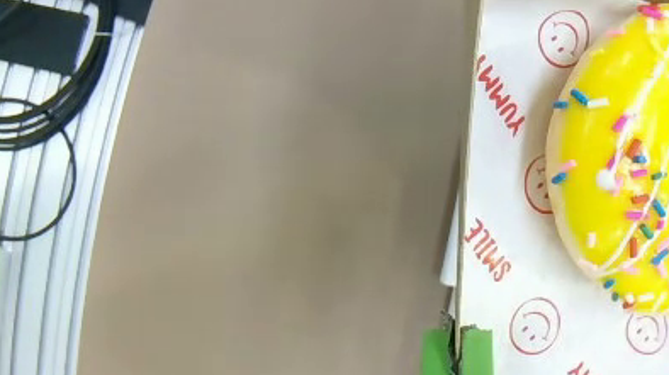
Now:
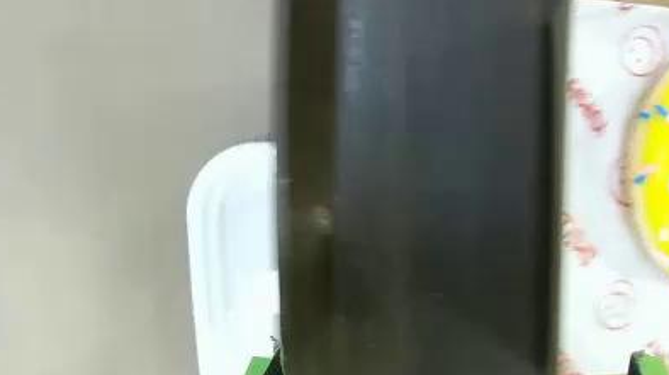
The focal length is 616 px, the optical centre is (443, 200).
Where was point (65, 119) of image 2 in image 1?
out of view
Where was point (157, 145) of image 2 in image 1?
[446, 44]
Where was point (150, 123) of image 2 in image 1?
[445, 25]
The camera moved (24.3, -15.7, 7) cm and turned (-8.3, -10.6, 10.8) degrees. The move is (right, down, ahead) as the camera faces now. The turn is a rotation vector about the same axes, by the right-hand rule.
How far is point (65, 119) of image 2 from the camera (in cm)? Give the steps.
Same point in image 1: out of view, so can't triangulate
Estimated depth ~ 35.6 cm
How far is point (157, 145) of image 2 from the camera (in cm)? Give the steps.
Same point in image 1: (446, 44)
Lens distortion: too large to triangulate
Estimated depth ~ 37.0 cm
